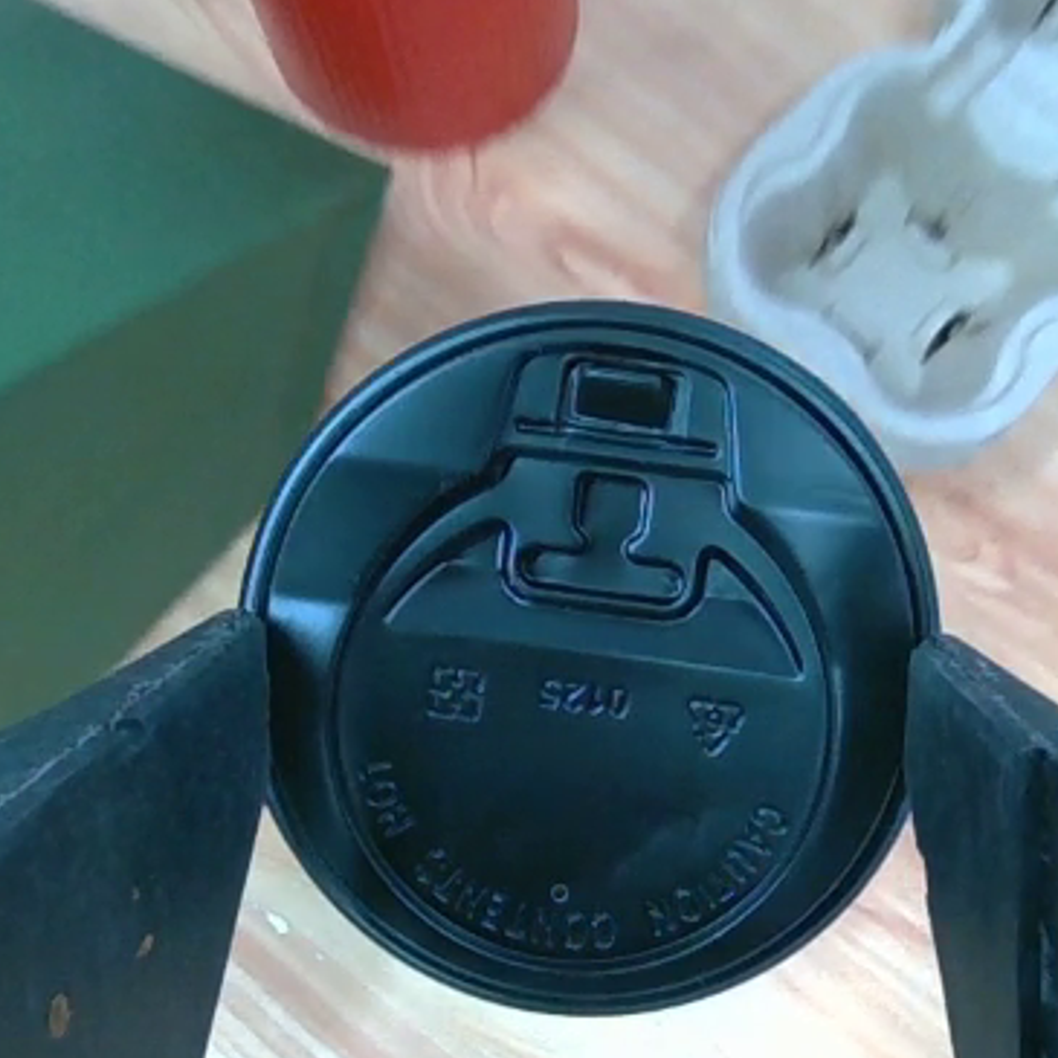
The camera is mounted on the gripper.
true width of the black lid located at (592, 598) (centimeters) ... 7.6
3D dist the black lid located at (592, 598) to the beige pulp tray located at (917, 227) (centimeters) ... 28.1
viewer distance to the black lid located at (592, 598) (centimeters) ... 14.1
